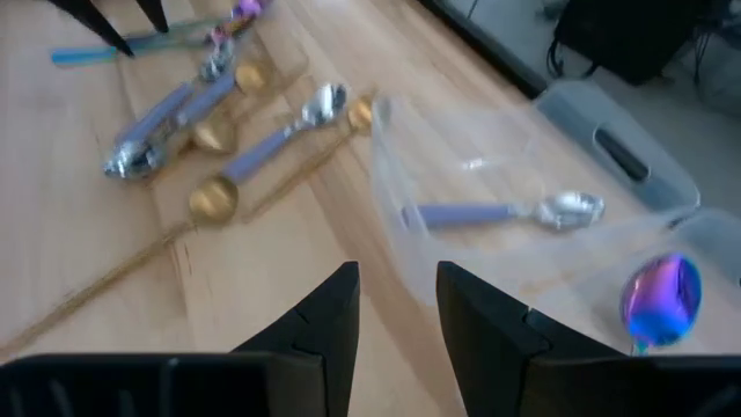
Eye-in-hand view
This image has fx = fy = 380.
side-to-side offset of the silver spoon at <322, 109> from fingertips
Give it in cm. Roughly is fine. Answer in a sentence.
Seen from the wrist camera, the silver spoon at <322, 109> is offset from the fingertips by 5 cm to the left.
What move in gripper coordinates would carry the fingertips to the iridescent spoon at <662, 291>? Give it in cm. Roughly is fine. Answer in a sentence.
In the gripper's frame, the offset from the fingertips to the iridescent spoon at <662, 291> is 18 cm to the right, 8 cm down and 11 cm forward.
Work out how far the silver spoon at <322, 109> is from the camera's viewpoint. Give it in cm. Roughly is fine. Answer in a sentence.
The silver spoon at <322, 109> has a depth from the camera of 35 cm.
